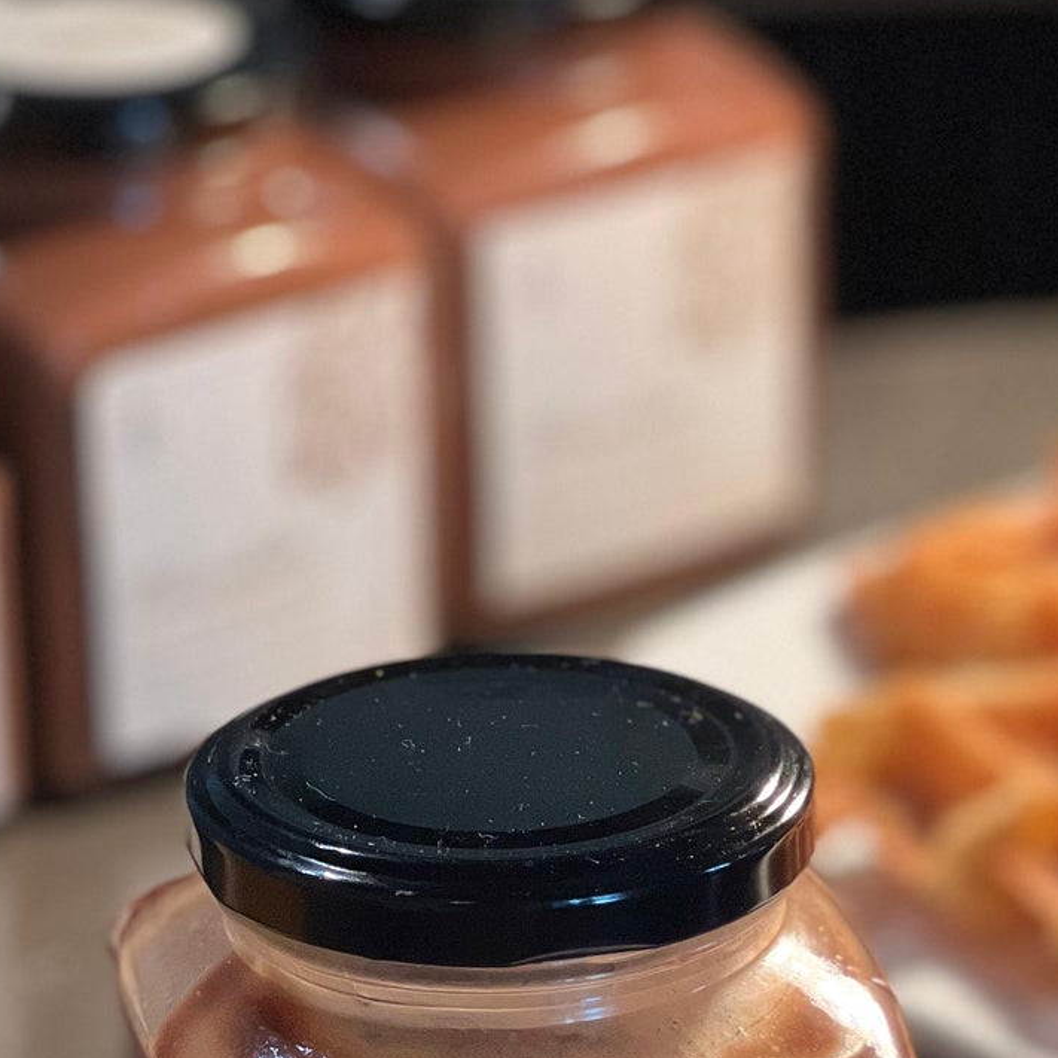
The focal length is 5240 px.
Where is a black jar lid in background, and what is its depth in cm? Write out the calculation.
Pixel: (499, 810)
Edge pixels: (192, 816), (810, 805)
Size in the image = sqrt((810 - 192)^2 + (816 - 805)^2) = 618 px
Actual size: about 6.5 cm
Distance = focal length * actual size / size in the image = 5240 * 6.5 / 618 = 55.1 cm
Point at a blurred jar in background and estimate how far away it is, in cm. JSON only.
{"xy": [576, 222], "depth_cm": 88.7}
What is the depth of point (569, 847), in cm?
54.0
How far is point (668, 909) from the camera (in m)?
0.542
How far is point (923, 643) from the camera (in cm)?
89.2
